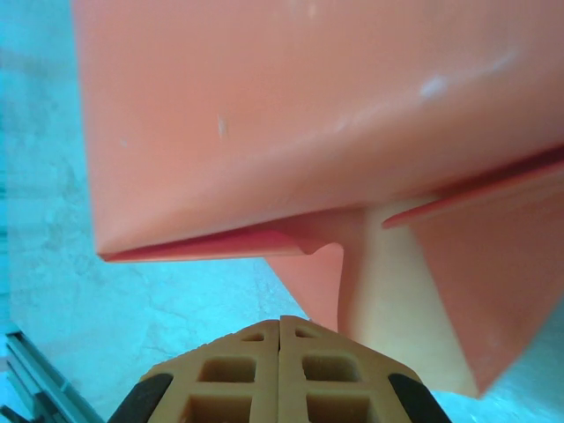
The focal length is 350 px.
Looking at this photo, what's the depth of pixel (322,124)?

Somewhere near 0.062 metres.

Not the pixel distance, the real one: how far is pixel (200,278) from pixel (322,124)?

The distance is about 0.160 metres.

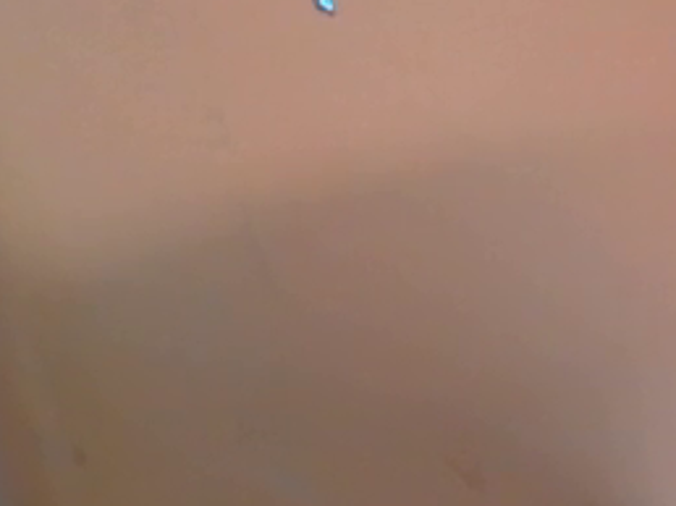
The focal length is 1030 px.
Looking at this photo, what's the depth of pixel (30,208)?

Somewhere near 0.080 metres.

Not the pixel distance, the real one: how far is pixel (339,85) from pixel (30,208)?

The distance is about 0.029 metres.

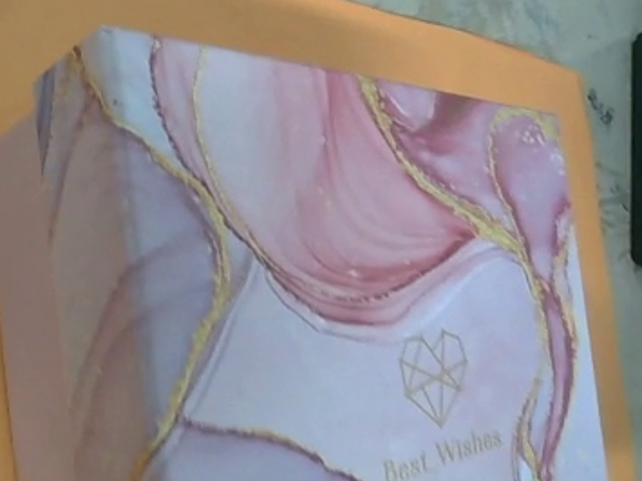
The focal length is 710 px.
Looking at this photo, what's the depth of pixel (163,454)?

Somewhere near 0.109 metres.

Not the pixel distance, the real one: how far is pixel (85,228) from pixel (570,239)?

The distance is about 0.146 metres.

